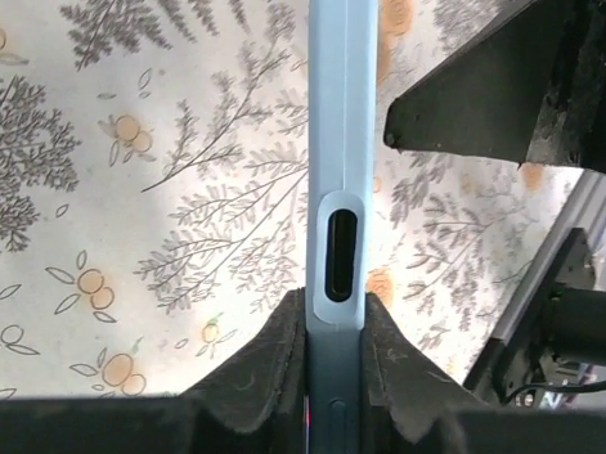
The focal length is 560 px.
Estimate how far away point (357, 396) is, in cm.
10.8
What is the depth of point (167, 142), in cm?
23.0
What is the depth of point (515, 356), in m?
0.433
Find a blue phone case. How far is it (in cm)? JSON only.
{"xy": [337, 113], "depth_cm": 9.7}
